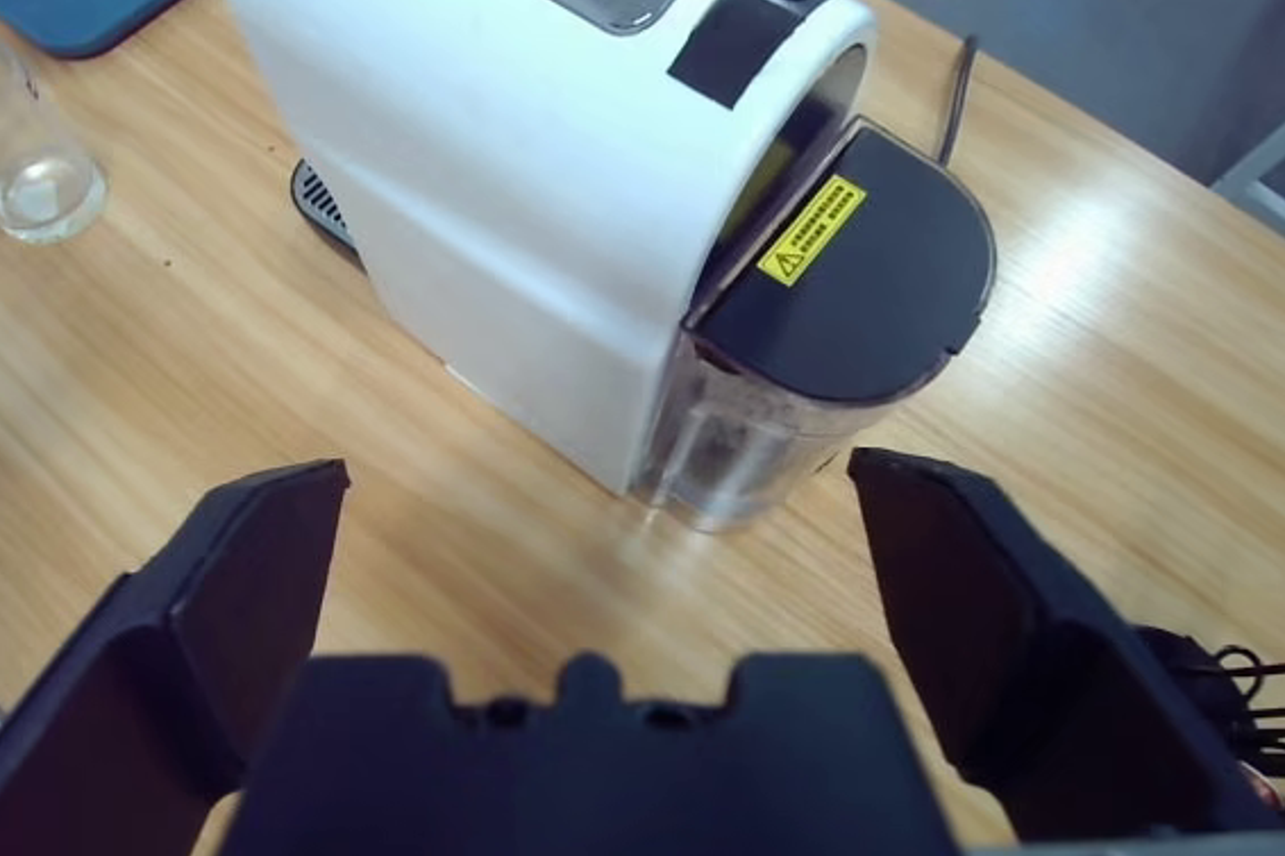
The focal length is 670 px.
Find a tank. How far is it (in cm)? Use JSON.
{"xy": [818, 305], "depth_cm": 20.4}
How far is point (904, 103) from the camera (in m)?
0.44
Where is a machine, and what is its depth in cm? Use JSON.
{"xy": [523, 171], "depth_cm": 19.8}
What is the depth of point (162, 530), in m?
0.34
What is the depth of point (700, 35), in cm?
16.5
